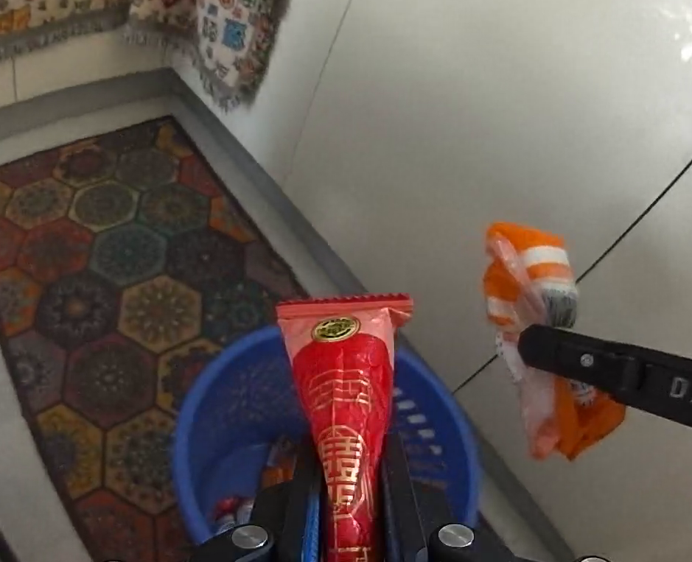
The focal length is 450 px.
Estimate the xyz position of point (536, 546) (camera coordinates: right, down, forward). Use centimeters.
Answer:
(26.2, 35.6, 49.9)

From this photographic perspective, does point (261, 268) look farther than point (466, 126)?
Yes

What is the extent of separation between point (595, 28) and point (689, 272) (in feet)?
0.75

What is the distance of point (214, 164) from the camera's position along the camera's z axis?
2.900 ft

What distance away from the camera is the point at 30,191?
2.319ft

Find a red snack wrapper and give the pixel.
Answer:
(348, 390)

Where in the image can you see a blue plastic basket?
[205,427]

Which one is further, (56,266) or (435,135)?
(56,266)

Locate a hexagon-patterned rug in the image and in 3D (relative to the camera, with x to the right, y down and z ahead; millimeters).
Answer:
(116, 287), at (-369, 4, 665)

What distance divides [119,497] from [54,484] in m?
0.09

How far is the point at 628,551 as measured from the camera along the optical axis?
0.39m

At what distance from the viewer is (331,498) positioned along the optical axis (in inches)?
3.42

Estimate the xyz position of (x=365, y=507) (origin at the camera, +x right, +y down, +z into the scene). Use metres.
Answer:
(0.004, 0.047, 0.085)

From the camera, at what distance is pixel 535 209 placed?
1.362 ft

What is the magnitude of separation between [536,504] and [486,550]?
530 millimetres

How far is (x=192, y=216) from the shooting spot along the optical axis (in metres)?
0.80

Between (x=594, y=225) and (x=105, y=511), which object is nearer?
(x=594, y=225)

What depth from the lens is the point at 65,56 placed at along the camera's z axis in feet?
2.20

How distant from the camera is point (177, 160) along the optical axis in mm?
876
